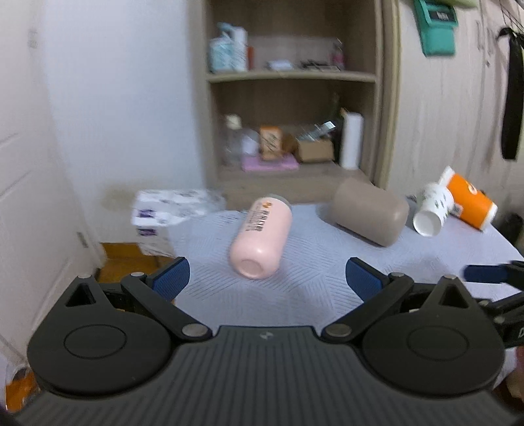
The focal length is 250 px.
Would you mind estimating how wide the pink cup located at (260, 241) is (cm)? 6 centimeters
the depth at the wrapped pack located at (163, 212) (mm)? 810 millimeters
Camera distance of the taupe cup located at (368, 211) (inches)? 12 inches
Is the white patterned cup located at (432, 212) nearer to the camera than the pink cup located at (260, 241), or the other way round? the pink cup
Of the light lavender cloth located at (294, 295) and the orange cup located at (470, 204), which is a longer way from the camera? the orange cup
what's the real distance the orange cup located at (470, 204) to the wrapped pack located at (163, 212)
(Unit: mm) 878 millimeters
